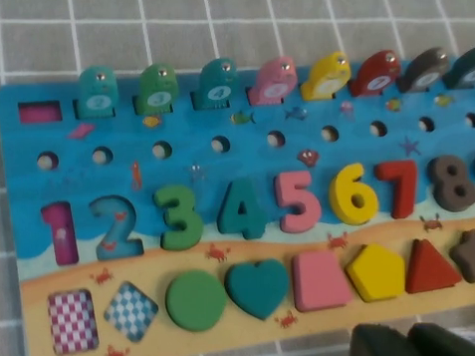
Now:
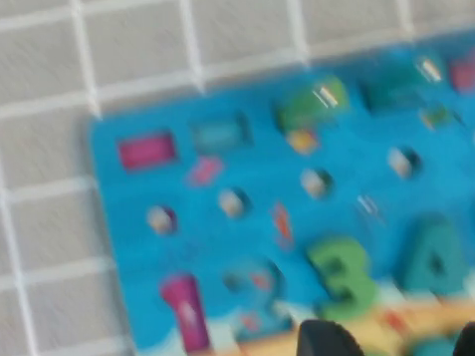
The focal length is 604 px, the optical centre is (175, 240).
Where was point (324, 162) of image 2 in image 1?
[165, 135]
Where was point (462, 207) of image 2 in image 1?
[258, 177]
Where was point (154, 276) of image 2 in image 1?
[37, 201]
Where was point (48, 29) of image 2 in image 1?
out of view
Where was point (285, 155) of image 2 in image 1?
[140, 129]
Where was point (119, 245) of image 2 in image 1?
[12, 176]
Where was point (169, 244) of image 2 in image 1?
[51, 180]
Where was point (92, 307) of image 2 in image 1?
out of view
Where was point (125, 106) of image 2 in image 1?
[27, 85]
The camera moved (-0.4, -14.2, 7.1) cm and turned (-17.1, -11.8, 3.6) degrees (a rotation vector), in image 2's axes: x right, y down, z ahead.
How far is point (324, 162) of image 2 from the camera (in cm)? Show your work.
Match in image 1: (165, 135)
Lens distortion: small
With the camera's turn undone = (165, 135) rotated by (17.1, 11.8, -3.6) degrees = (284, -75)
Disparity in y = -75 - 162 = -237 px
Pixels from centre = -75 - 240 = -315 px
Depth = (focal length × move down - pixels from centre × move ahead) / disparity = (604 × (-14.2) - (-315) × 7.1) / (-237) = (-8576.8 - (-2236.5)) / (-237) = -6340.3 / (-237) = 26.8 cm
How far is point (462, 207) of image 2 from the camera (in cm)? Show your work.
Match in image 1: (258, 177)
Lens distortion: small
With the camera's turn undone = (258, 177) rotated by (17.1, 11.8, -3.6) degrees = (393, -37)
Disparity in y = -37 - 207 = -244 px
Pixels from centre = -37 - 240 = -277 px
Depth = (focal length × move down - pixels from centre × move ahead) / disparity = (604 × (-14.2) - (-277) × 7.1) / (-244) = (-8576.8 - (-1966.7)) / (-244) = -6610.1 / (-244) = 27.1 cm
